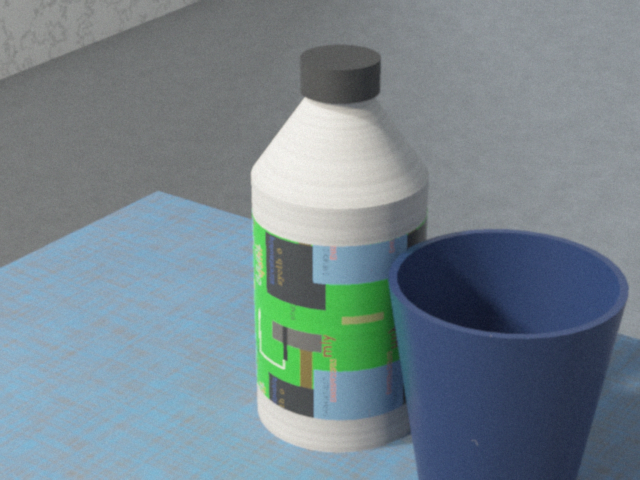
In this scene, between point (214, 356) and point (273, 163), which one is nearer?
point (273, 163)

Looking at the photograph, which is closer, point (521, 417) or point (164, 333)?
point (521, 417)

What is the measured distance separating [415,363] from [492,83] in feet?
10.71

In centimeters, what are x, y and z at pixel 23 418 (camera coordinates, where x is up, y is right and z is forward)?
(-7.3, -12.2, 57.0)

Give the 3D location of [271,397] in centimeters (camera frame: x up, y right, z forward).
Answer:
(-6.3, -1.9, 55.2)

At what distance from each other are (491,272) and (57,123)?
118.17 inches

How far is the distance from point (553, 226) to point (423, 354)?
2.44m

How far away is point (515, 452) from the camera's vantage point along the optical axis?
1.591 ft

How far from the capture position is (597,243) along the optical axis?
280.8 cm

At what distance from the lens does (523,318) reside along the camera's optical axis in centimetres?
53.8

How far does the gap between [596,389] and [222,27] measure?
3.75 meters

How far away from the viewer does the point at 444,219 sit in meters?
2.92

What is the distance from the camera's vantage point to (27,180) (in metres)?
3.11

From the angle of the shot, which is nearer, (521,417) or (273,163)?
(521,417)

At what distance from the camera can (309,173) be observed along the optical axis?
505 mm

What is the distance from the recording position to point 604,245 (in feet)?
9.19

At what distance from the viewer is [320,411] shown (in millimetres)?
540
